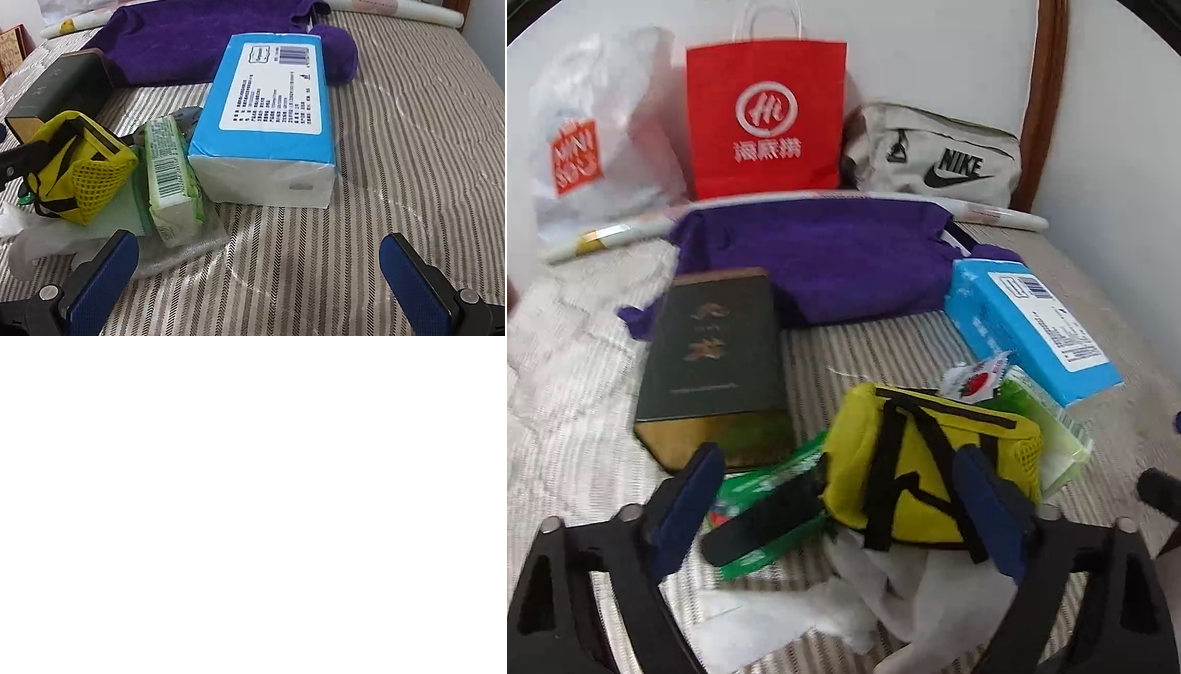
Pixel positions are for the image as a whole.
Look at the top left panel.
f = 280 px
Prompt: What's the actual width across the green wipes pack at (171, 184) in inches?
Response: Approximately 1.2 inches

